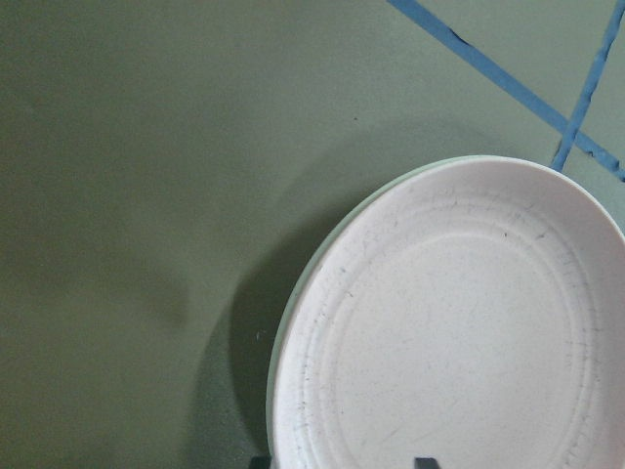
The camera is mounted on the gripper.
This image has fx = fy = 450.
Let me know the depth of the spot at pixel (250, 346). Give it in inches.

Approximately 8.6 in.

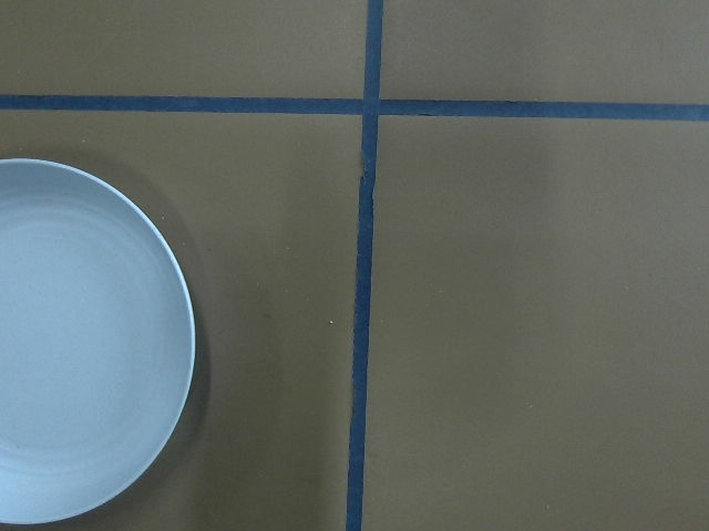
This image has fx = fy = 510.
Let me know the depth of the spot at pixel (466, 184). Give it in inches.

Approximately 13.0 in.

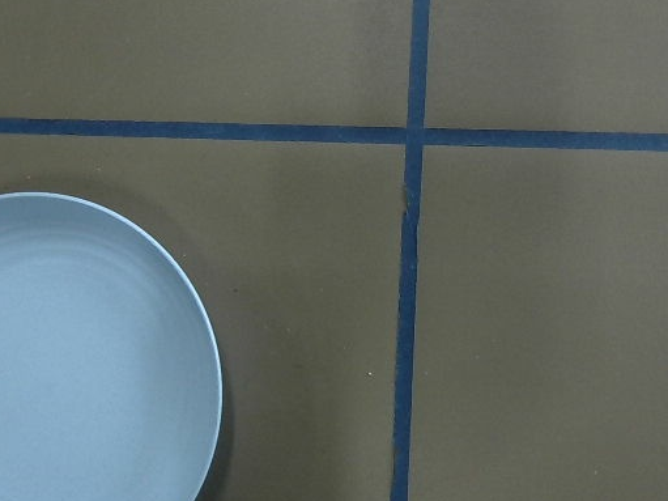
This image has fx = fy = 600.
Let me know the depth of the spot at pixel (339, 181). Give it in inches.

Approximately 14.3 in.

